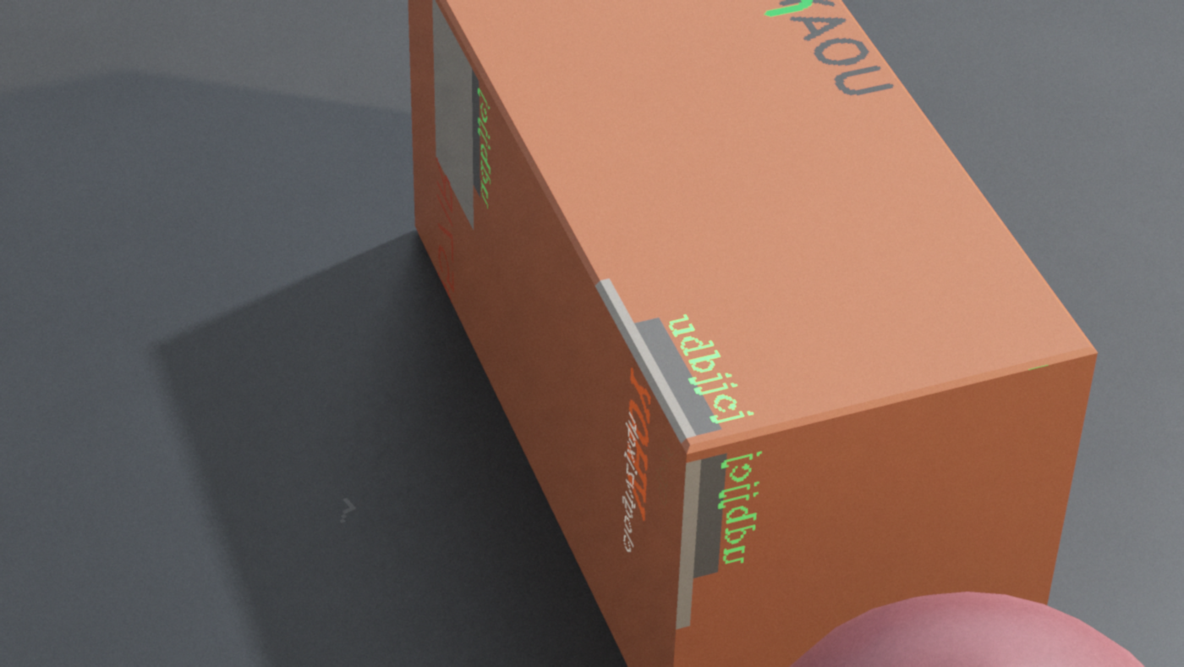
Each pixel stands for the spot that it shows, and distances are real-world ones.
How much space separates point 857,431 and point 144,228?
17.6 centimetres

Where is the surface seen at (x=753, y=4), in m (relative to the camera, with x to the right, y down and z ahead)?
(0.027, -0.055, 0.450)

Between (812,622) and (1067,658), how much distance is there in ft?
0.219

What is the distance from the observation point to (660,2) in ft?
1.477

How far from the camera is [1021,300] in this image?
39.7 cm

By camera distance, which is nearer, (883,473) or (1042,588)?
(883,473)

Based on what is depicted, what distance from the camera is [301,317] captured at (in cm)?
48.9

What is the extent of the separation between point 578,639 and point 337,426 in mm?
63

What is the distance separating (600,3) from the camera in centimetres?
44.9

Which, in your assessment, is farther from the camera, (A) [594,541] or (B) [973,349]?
(A) [594,541]

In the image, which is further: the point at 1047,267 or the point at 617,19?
the point at 1047,267

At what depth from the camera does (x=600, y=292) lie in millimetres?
397

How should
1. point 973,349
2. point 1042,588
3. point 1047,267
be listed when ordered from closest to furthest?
point 973,349 < point 1042,588 < point 1047,267

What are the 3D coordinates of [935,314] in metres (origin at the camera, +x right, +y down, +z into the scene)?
(0.050, -0.003, 0.394)

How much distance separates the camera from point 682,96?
0.431 meters

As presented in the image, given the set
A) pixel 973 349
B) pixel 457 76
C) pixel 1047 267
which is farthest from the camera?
pixel 1047 267

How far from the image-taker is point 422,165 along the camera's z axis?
49.0 centimetres

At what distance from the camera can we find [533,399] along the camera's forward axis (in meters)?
0.450

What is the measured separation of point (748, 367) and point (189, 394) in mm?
128

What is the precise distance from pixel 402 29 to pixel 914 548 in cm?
19.6

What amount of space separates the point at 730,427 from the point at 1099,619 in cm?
9.5

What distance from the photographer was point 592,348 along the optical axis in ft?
1.337

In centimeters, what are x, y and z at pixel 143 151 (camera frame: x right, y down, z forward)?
(-8.7, -3.5, 52.3)
